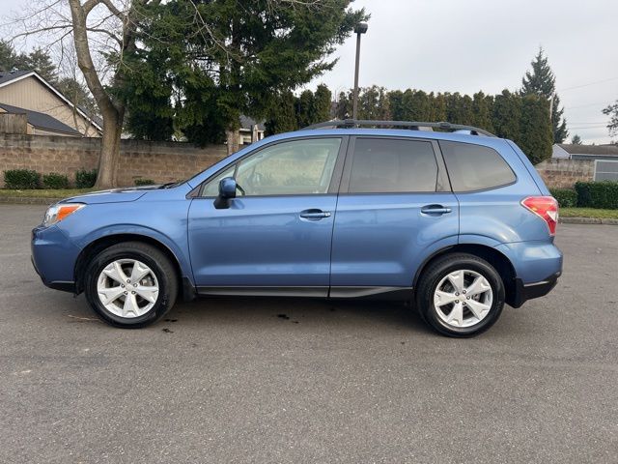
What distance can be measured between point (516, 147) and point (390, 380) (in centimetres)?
245

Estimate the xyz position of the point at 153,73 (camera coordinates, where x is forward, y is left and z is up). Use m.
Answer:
(13.12, 4.41, 4.47)

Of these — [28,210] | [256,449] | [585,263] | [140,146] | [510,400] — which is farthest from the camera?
[140,146]

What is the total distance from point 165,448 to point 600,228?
41.5ft

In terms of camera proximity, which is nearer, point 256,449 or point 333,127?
point 256,449

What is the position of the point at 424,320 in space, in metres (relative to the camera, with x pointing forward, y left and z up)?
(4.12, -1.02, -0.78)

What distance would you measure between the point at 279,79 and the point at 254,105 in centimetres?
122

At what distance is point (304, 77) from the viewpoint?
14.4 meters

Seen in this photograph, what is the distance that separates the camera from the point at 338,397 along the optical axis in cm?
302

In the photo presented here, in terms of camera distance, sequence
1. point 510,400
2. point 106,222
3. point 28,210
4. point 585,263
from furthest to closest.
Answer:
point 28,210 → point 585,263 → point 106,222 → point 510,400

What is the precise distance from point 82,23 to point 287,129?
7.34 metres

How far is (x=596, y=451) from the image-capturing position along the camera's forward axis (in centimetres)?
253

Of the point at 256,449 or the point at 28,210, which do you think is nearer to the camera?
the point at 256,449

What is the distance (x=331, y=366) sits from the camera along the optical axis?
345 cm

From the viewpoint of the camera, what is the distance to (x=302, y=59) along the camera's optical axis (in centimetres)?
1348

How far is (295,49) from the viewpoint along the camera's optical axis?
13.7 m

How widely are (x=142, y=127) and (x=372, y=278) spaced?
51.4 feet

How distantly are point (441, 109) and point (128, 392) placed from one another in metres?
18.3

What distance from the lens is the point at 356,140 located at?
4121 mm

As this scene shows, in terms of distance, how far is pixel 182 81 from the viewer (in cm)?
1330

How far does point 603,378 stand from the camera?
11.0ft

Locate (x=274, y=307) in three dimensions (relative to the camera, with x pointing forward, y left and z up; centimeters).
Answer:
(475, 35, -78)
